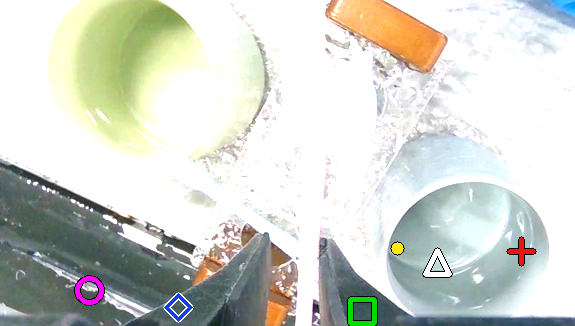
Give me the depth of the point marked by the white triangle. 30.2 centimeters
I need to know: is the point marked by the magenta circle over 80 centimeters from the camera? No
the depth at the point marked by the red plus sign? 25.2 centimeters
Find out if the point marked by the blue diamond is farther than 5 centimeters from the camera Yes
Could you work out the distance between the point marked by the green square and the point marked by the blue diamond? 3.6 centimeters
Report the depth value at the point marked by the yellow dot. 30.0 centimeters
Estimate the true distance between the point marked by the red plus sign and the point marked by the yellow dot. 8.0 centimeters
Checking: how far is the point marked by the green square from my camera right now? 7.9 centimeters
